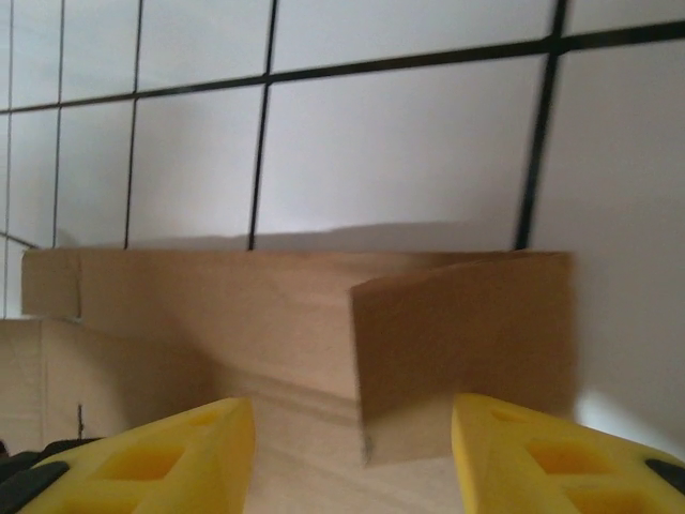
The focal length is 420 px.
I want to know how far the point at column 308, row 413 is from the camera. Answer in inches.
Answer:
6.0 in
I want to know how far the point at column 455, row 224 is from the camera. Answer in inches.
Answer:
4.6 in
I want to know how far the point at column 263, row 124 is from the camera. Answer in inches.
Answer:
6.3 in
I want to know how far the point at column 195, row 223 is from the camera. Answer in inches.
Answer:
7.4 in
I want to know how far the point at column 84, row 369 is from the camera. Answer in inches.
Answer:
10.3 in
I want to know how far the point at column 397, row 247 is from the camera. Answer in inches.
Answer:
5.0 in
